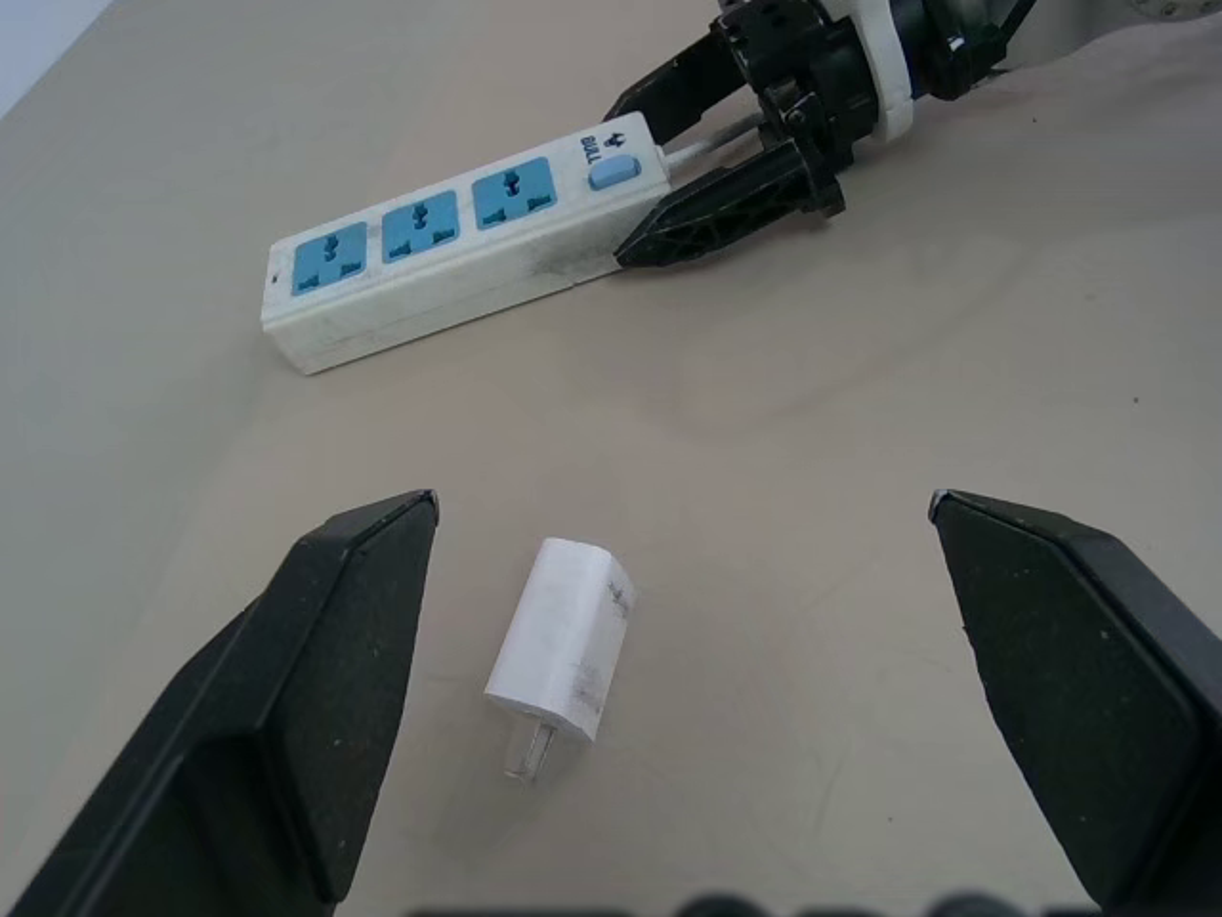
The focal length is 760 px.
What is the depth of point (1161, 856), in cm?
6.3
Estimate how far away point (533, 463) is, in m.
0.265
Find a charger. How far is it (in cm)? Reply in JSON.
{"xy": [560, 642], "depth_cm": 18.9}
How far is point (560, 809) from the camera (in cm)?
20.4
